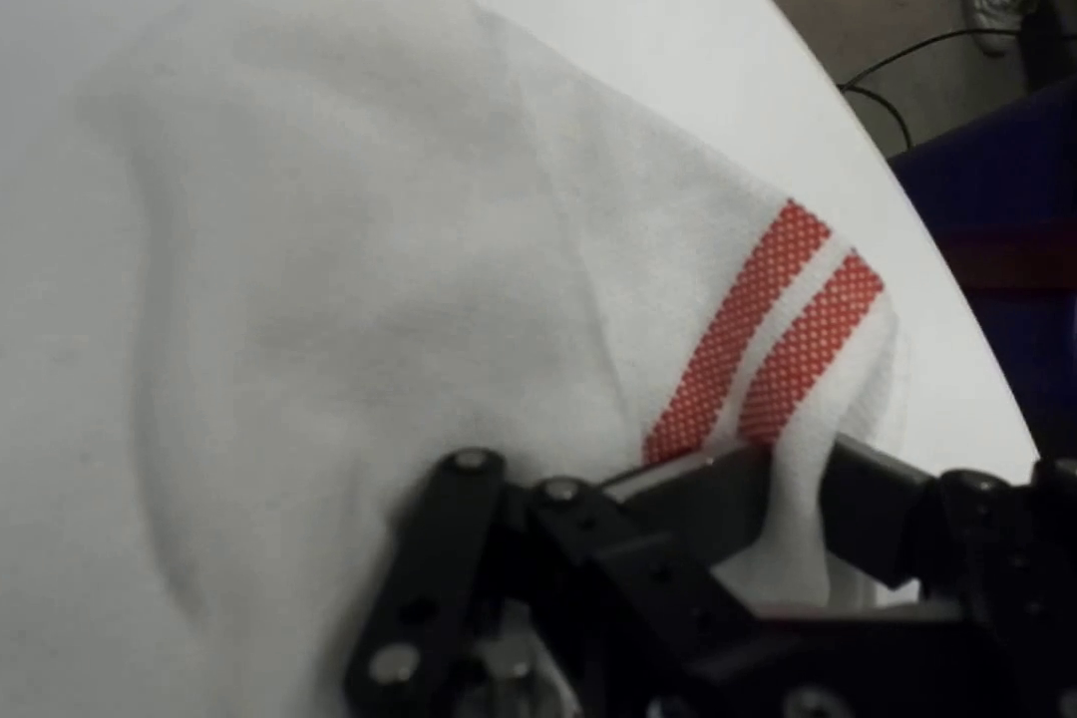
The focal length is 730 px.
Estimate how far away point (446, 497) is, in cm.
11.6
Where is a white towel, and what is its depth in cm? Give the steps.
Position in the image: (468, 262)
Opposite edges: (134, 386), (841, 237)
Apparent span = √((841 − 134)² + (386 − 237)²) = 723 px
Physical span ≈ 12.9 cm
Distance from the camera = focal length × physical span ÷ apparent span = 730 × 12.9 ÷ 723 = 13.0 cm
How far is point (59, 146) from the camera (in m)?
0.12
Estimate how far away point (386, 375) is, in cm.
13.3
